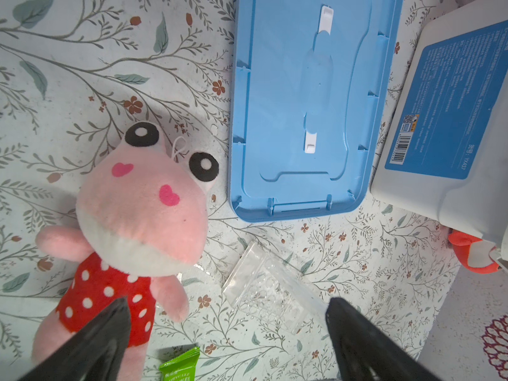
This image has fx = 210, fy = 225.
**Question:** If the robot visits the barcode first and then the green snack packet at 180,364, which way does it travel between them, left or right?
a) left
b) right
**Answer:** a) left

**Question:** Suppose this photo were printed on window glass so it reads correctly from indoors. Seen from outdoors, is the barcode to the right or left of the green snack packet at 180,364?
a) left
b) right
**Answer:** a) left

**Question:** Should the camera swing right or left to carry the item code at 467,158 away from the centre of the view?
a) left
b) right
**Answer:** a) left

